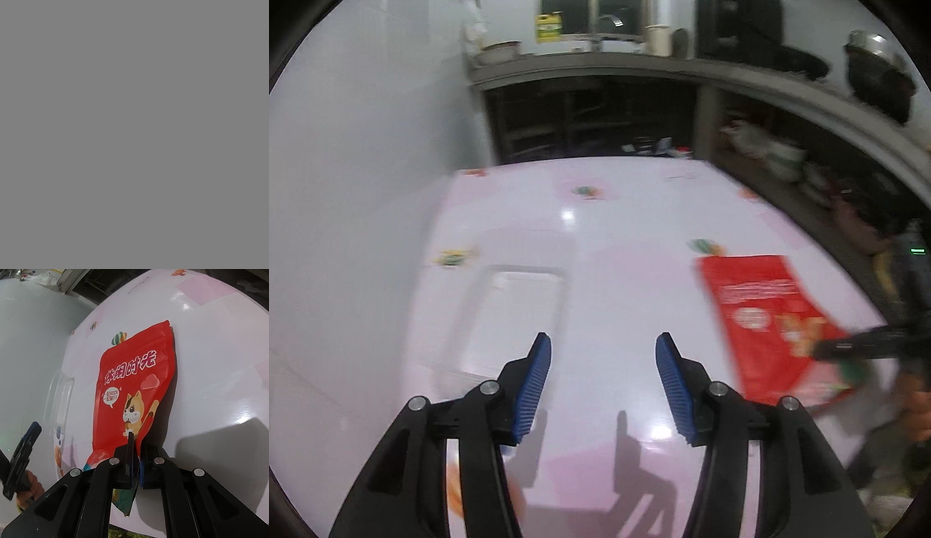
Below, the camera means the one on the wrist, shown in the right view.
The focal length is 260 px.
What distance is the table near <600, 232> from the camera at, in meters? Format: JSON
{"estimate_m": 0.327}
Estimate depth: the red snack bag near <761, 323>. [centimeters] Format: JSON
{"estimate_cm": 21.5}
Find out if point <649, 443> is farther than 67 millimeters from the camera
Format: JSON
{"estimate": true}
